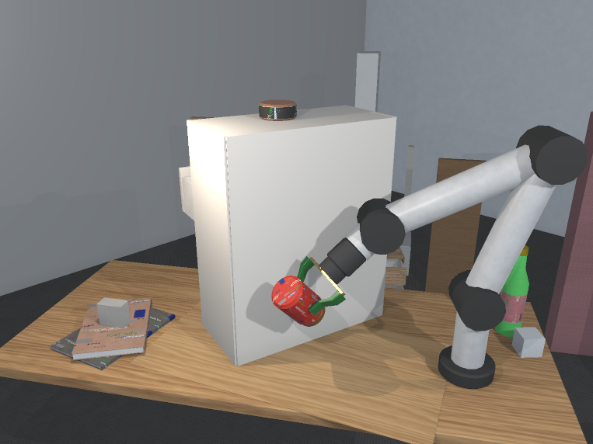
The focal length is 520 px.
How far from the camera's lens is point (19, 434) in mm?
2041

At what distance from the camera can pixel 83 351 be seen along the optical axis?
3.867ft

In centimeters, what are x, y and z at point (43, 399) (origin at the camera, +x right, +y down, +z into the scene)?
(-108.9, 76.3, 222.8)

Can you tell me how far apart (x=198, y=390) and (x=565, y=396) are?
76.9cm

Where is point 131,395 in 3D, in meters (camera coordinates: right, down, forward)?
(-0.355, 0.374, 1.115)

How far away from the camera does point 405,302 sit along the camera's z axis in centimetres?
143.5

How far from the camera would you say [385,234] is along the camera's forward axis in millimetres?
1045

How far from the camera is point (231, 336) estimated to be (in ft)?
3.771

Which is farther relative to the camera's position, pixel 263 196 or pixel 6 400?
pixel 6 400

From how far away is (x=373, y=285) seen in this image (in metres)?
1.316

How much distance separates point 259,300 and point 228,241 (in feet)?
0.547

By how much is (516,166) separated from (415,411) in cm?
51.8

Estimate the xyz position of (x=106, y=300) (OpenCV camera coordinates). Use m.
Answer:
(-0.466, 0.192, 1.274)

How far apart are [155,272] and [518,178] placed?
3.574 ft

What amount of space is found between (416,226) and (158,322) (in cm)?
70.1

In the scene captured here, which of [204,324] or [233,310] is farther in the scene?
[204,324]

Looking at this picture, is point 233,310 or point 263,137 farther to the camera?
point 233,310

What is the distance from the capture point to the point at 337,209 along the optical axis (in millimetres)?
1175

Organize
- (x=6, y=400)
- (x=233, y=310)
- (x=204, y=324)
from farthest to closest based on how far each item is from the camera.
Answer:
(x=6, y=400), (x=204, y=324), (x=233, y=310)

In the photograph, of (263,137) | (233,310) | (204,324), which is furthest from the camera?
(204,324)

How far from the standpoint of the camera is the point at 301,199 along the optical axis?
1114mm

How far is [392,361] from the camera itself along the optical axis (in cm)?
118.5

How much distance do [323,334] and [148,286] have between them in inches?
22.24
